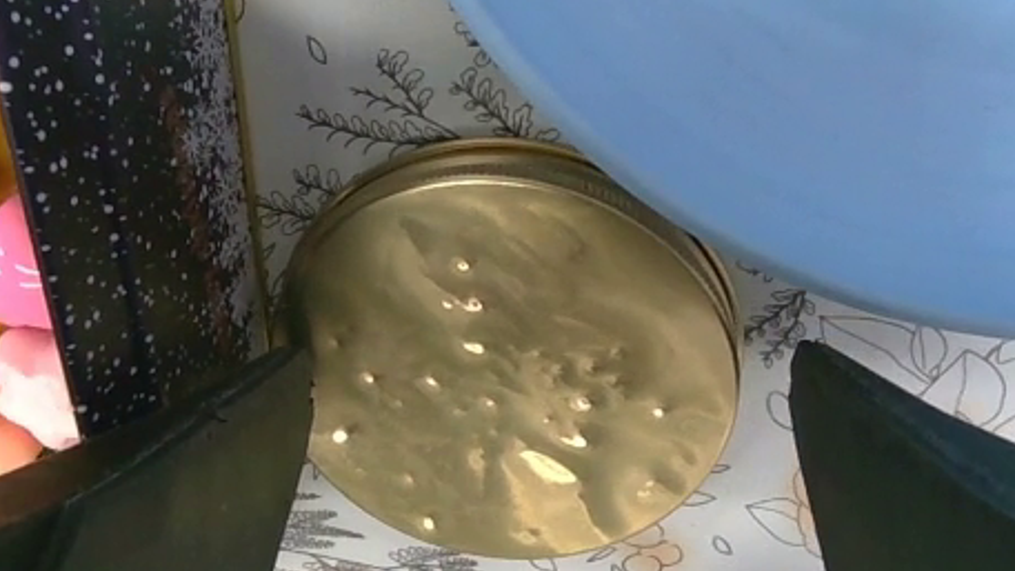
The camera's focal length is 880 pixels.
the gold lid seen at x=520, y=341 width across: 6.9 centimeters.
